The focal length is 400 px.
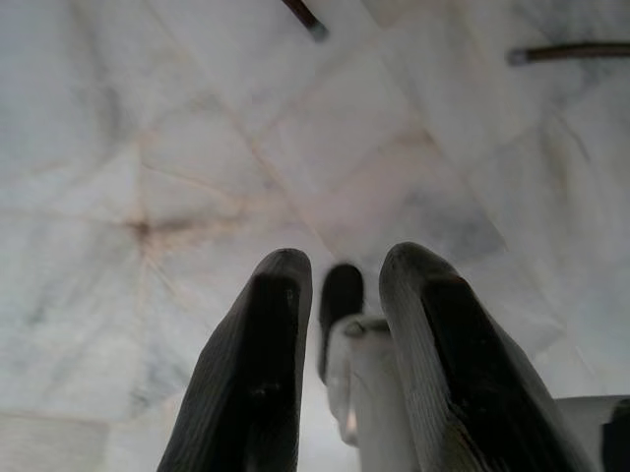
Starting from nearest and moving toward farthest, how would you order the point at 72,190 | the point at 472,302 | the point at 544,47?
the point at 472,302 → the point at 72,190 → the point at 544,47

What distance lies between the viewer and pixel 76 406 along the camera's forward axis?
651mm

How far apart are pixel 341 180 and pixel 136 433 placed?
536mm

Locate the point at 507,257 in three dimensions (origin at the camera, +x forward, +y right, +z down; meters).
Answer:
(0.685, 0.323, 0.038)

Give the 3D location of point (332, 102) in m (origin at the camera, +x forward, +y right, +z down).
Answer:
(0.671, 0.023, -0.221)

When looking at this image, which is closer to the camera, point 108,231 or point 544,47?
point 108,231

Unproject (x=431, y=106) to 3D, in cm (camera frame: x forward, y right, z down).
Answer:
(68.5, 19.3, -22.0)

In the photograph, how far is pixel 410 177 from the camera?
0.675 meters

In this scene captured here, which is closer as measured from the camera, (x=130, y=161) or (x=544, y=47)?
(x=130, y=161)

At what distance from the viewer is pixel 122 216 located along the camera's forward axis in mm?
657

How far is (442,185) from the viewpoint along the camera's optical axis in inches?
26.71

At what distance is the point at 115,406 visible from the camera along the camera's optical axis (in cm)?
65.4

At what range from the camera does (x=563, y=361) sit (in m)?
0.695

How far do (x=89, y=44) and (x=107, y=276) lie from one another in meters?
0.386

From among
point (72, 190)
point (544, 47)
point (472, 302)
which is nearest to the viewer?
point (472, 302)

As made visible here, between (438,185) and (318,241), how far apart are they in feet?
0.734

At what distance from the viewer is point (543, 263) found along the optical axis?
691 millimetres

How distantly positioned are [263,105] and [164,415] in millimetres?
537

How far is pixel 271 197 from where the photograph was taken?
667 millimetres

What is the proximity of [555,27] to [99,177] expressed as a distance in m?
0.927

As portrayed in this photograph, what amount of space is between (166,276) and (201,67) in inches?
13.84

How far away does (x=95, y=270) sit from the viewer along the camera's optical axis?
2.149ft

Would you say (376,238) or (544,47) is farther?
(544,47)
